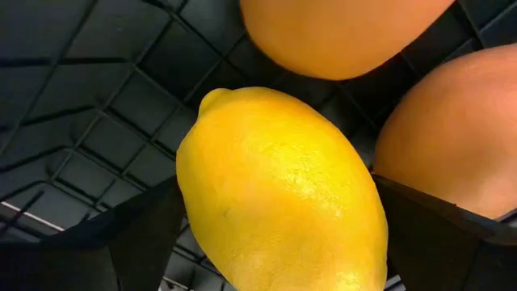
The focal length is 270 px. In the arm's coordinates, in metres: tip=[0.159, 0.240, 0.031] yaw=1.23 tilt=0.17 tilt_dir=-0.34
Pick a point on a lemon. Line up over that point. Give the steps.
Lemon: pixel (278, 194)
Going straight down, the gripper lands at: (286, 190)
Gap right in the image ≈ -0.005 m
Gap up in the image ≈ 0.021 m
Image right, in the arm's axes = (cos(yaw), sin(yaw)) = (cos(1.23), sin(1.23)) = (0.334, 0.942)
Image up, in the arm's axes = (-sin(yaw), cos(yaw)) = (-0.942, 0.334)
Move = gap right × image right + gap up × image up = -0.005 × (0.334, 0.942) + 0.021 × (-0.942, 0.334) = (-0.021, 0.002) m
New position = tip + move = (0.159, 0.240) + (-0.021, 0.002) = (0.138, 0.242) m
Distance to move = √((-0.021)² + 0.002²) = 0.021 m
Lined up already (within 0.02 m)? 0.021 ≥ 0.02, so no
